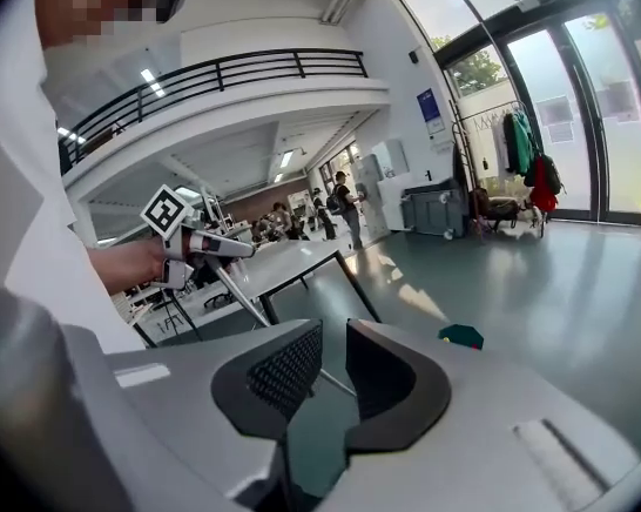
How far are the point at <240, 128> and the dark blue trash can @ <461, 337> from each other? Somewhere around 3.15m.
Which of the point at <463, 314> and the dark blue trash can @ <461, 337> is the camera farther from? The point at <463, 314> is the farther one.
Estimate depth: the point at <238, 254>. The point at <238, 254> sits about 0.30m away.
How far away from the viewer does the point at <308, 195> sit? About 5.05m from the camera.
